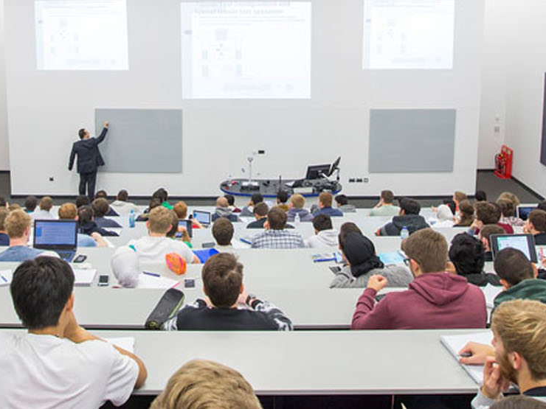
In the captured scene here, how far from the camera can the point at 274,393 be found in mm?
2872

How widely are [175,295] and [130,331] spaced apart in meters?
0.51

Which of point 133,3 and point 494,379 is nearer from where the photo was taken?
point 494,379

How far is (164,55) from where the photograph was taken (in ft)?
39.5

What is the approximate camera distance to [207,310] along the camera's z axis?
11.5 feet

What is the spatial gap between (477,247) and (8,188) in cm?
1021

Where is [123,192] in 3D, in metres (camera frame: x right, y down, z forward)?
(-1.71, -0.13, 9.85)

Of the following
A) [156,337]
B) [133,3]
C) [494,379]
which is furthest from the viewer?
[133,3]

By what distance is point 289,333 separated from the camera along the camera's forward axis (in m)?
3.33

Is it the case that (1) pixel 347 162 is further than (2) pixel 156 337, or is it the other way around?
(1) pixel 347 162

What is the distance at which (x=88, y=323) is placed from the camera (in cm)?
375

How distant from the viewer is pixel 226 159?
12568mm

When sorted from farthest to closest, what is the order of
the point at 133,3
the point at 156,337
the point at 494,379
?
the point at 133,3 > the point at 156,337 > the point at 494,379

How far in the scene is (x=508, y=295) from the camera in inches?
147

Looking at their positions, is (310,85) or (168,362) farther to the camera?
(310,85)

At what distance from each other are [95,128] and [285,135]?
274cm

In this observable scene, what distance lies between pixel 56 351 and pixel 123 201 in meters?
7.32

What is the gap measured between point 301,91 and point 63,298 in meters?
9.81

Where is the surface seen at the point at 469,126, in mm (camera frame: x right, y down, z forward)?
(2807, -1120, 12592)

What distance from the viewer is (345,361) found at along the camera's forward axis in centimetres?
308

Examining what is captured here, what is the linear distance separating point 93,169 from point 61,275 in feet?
31.5

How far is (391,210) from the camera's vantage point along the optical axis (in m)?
8.77

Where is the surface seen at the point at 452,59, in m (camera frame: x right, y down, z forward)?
(2.50, -2.03, 12.27)
